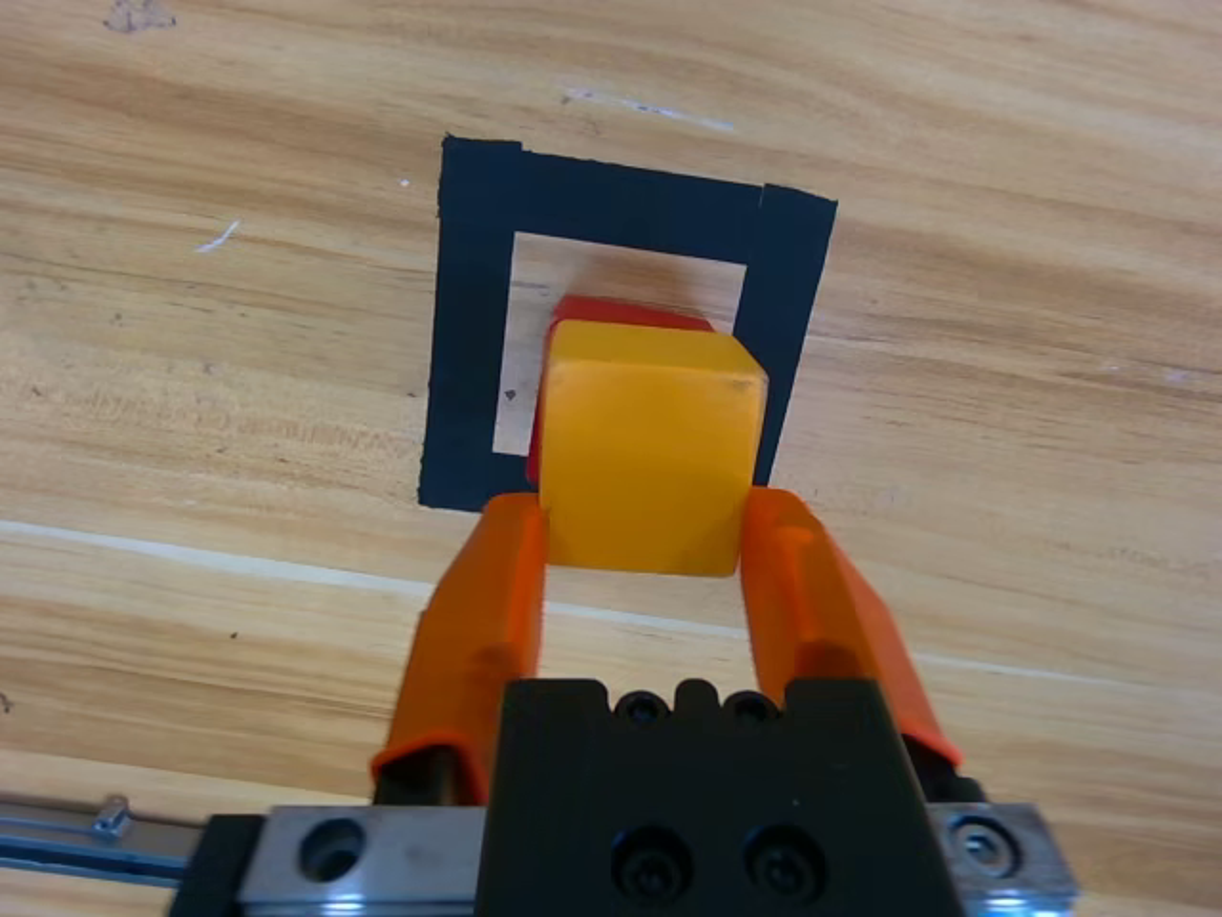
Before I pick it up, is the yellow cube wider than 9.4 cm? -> no
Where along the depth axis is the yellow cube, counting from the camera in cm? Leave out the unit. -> 13.8
